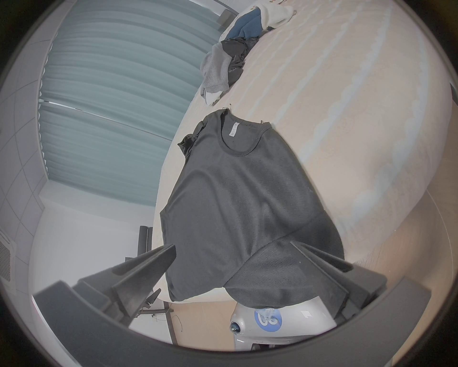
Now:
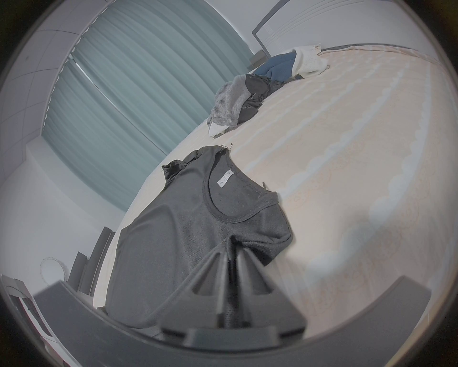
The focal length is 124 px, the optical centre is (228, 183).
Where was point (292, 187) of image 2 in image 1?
[280, 116]
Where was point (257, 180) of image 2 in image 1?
[257, 121]
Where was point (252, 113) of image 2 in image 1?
[238, 73]
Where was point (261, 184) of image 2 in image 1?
[260, 122]
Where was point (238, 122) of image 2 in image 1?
[229, 85]
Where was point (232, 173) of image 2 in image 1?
[238, 123]
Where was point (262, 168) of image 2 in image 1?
[258, 111]
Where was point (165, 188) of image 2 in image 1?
[186, 161]
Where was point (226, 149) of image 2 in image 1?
[227, 109]
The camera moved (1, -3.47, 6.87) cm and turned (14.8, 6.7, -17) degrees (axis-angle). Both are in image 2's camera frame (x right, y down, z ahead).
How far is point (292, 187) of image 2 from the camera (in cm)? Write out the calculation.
Match in image 1: (280, 116)
Lens distortion: too large to triangulate
Estimated depth ≈ 11.7 cm
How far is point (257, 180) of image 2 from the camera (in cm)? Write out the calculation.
Match in image 1: (257, 121)
Lens distortion: too large to triangulate
Estimated depth ≈ 15.7 cm
